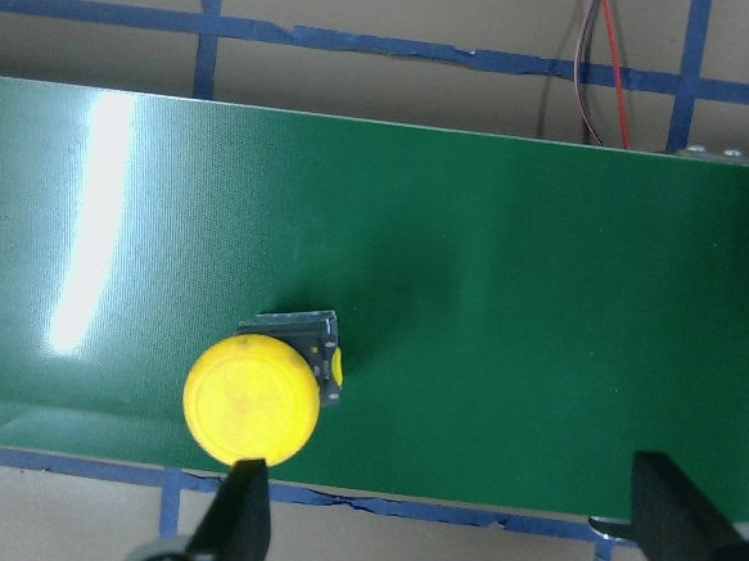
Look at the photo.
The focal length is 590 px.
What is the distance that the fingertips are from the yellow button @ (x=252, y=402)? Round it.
around 3 inches
